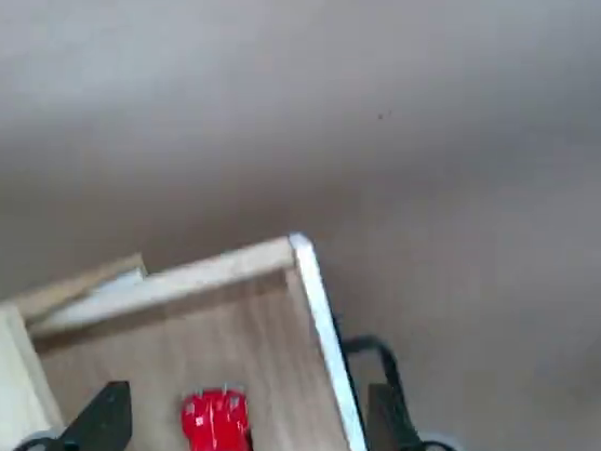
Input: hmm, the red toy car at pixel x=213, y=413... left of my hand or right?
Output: Left
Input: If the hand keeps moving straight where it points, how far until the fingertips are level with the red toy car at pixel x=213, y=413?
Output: 0.125 m
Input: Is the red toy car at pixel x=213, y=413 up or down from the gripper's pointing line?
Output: Down
